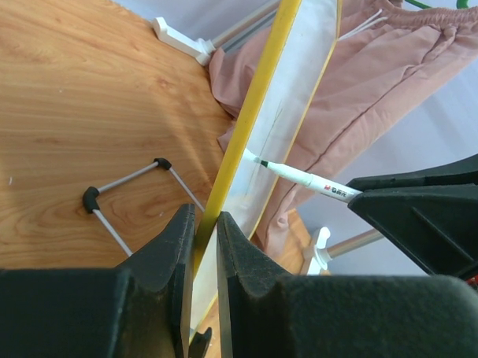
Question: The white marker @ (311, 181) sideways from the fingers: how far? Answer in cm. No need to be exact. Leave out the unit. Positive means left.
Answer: -6

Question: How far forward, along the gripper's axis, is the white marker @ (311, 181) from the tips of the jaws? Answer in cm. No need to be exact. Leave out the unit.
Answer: 5

